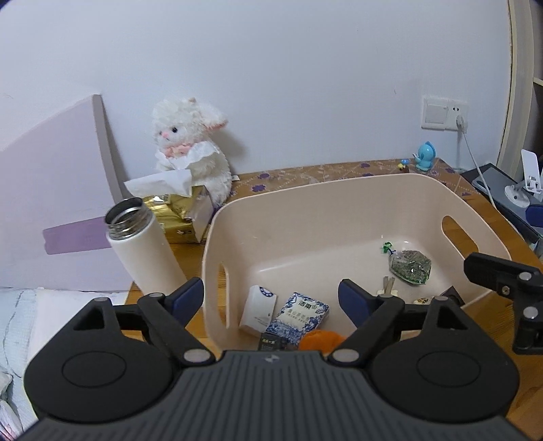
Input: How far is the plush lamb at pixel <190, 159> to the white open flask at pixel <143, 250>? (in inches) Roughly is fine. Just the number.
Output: 9
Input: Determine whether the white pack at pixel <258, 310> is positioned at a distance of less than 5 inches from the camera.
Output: No
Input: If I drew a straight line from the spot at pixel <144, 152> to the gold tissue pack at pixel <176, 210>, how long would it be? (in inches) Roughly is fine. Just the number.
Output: 10
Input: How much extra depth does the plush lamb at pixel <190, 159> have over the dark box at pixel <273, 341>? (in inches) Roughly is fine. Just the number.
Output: 8
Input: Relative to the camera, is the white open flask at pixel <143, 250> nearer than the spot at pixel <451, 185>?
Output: Yes
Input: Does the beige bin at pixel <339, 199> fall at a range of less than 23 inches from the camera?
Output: Yes
